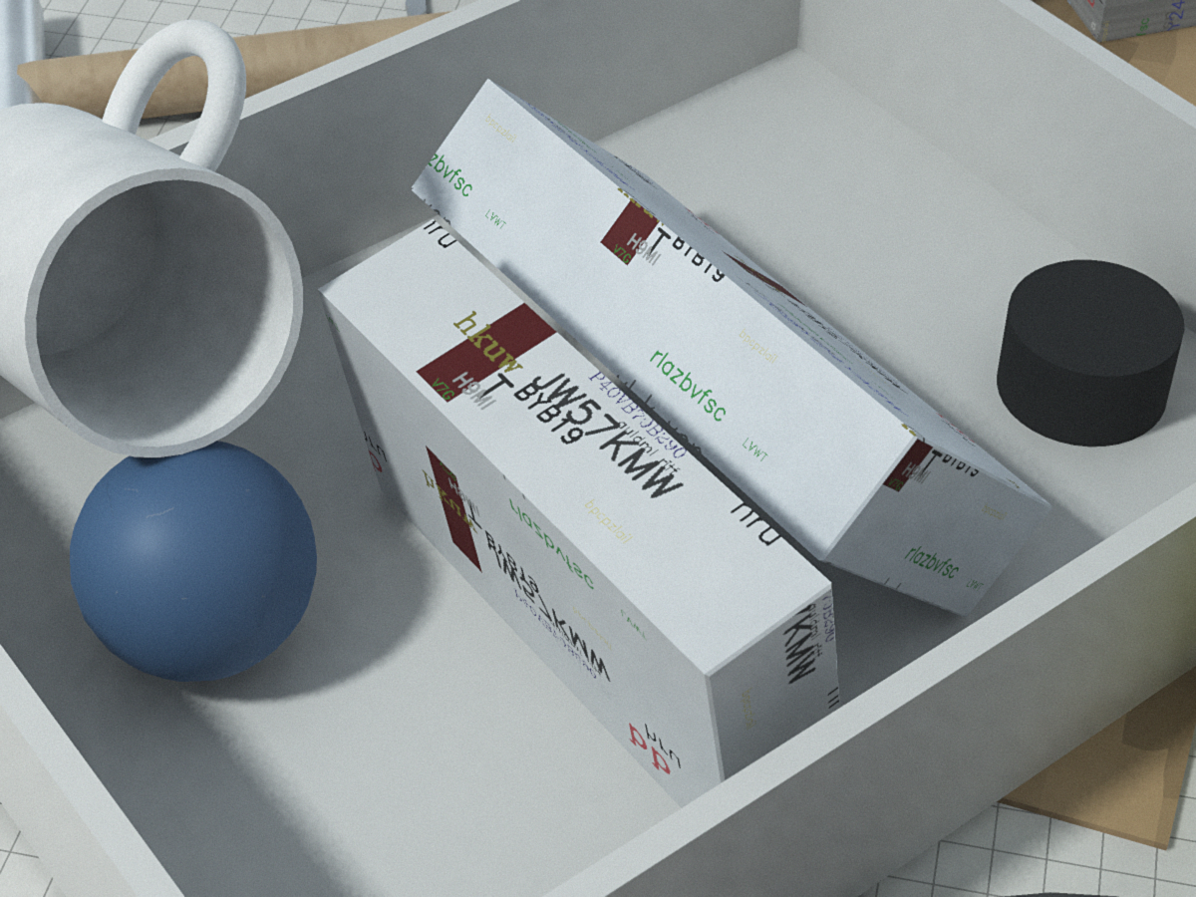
<question>From where this photo was taken, how far away is the surface at (x=84, y=584) in millimeters? Return JSON.</question>
<answer>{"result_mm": 597}</answer>
<question>the mug at (x=145, y=267) vs the box at (x=581, y=518), which is further away
Return JSON.</question>
<answer>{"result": "mug"}</answer>
<question>Which is more close to camera, the surface at (x=330, y=123) or the ball at (x=193, y=562)? Return JSON.</question>
<answer>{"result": "ball at (x=193, y=562)"}</answer>
<question>How far back is the surface at (x=792, y=216) relative to the surface at (x=1045, y=664), as seen by the camera in millimeters? Return JSON.</question>
<answer>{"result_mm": 201}</answer>
<question>How far is the surface at (x=225, y=400) from where the picture was taken in millimeters? Return JSON.</question>
<answer>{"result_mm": 615}</answer>
